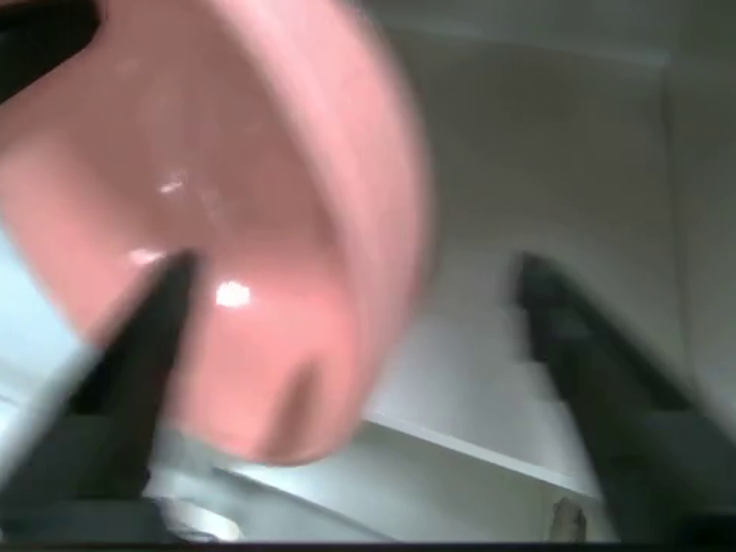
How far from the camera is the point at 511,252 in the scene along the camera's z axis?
0.346m

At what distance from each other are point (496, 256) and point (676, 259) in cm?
11.7

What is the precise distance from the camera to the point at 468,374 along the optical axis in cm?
30.1

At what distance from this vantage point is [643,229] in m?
0.357

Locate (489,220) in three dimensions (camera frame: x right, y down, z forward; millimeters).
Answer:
(85, -39, 361)

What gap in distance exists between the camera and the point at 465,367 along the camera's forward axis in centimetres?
30.3

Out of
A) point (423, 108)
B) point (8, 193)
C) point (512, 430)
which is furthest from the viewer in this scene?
point (423, 108)

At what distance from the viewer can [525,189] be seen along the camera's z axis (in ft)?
1.237

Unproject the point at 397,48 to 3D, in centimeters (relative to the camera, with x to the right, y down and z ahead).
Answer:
(2.7, -21.4, 47.1)

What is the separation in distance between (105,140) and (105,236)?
32mm

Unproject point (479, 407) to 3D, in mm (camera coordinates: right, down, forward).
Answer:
(63, 75, 292)

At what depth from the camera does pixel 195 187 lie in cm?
16.4

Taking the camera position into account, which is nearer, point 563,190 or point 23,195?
point 23,195

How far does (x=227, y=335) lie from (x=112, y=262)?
46mm

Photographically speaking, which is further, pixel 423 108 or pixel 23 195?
pixel 423 108

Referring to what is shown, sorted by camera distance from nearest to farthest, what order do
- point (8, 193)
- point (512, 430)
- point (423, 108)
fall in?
point (8, 193), point (512, 430), point (423, 108)

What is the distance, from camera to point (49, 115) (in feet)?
0.467

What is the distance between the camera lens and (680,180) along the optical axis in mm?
381

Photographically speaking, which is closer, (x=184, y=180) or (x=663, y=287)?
(x=184, y=180)

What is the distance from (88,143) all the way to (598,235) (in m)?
0.319

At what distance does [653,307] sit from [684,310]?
0.059 feet

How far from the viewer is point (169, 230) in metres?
0.164

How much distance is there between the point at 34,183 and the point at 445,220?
10.51 inches
